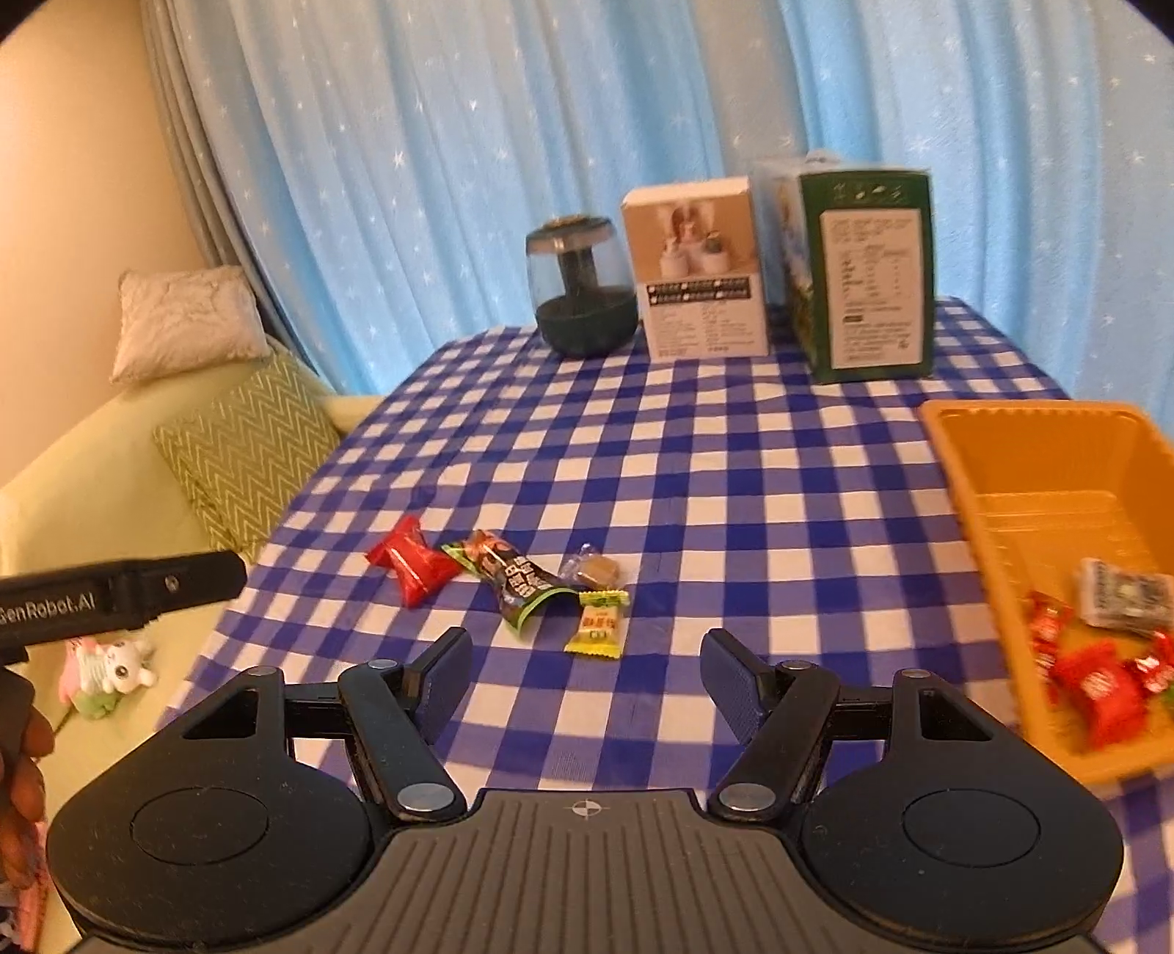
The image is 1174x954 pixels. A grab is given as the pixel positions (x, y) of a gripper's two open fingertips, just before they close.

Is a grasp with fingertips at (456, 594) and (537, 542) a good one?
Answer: Yes

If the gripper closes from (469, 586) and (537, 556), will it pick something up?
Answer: Yes

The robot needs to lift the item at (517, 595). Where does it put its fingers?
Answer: [[469, 591], [507, 533]]

